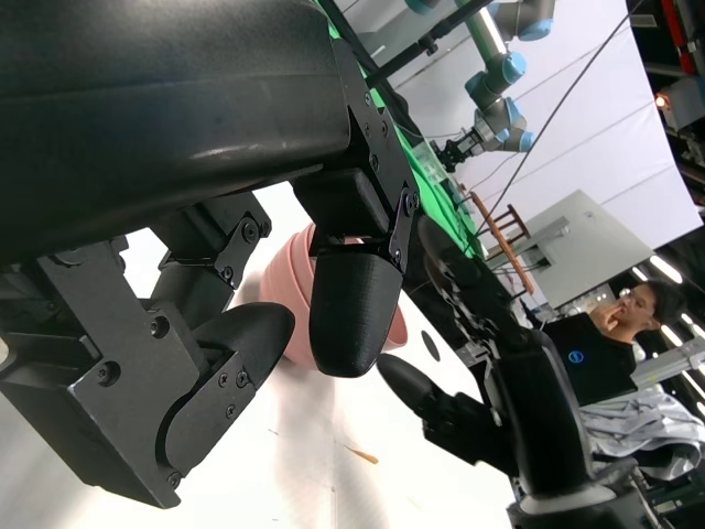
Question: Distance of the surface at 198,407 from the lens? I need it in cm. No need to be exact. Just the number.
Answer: 10

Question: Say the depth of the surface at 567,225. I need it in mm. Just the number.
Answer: 1714

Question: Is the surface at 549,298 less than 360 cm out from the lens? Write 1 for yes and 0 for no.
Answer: 1

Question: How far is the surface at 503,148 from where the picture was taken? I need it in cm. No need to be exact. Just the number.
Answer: 154

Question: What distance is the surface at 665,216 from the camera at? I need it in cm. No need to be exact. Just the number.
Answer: 249

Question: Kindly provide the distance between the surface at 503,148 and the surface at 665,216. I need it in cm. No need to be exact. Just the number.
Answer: 158

